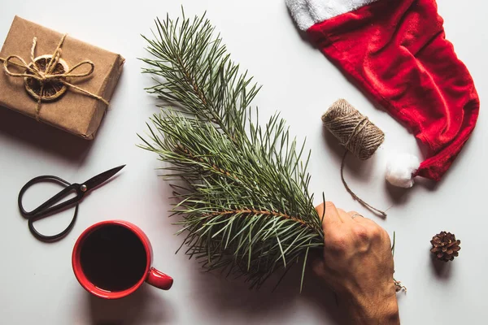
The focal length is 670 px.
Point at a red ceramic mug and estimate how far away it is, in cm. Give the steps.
Position in the image: (115, 260)
Edges: (75, 246), (172, 280)
Size in the image = √((172 − 75)² + (280 − 246)²) = 103 px
Actual size ≈ 11.7 cm
Distance from the camera = focal length × actual size ÷ size in the image = 670 × 11.7 ÷ 103 = 76.1 cm
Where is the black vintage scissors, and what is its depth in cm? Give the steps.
Position in the image: (59, 197)
Edges: (28, 220), (124, 165)
Size in the image = √((124 − 28)² + (220 − 165)²) = 111 px
Actual size ≈ 13.3 cm
Distance from the camera = focal length × actual size ÷ size in the image = 670 × 13.3 ÷ 111 = 80.3 cm
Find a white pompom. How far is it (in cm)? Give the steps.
Position in the image: (402, 170)
Edges: (393, 185), (411, 154)
Size in the image = √((411 − 393)² + (185 − 154)²) = 36 px
Actual size ≈ 4.2 cm
Distance from the camera = focal length × actual size ÷ size in the image = 670 × 4.2 ÷ 36 = 78.2 cm
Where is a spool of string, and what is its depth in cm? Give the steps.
Position in the image: (353, 137)
Edges: (341, 99), (382, 216)
Size in the image = √((382 − 341)² + (216 − 99)²) = 124 px
Actual size ≈ 14.2 cm
Distance from the camera = focal length × actual size ÷ size in the image = 670 × 14.2 ÷ 124 = 76.7 cm
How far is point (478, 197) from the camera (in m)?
0.81
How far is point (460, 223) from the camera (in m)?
0.81
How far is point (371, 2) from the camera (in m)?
0.79
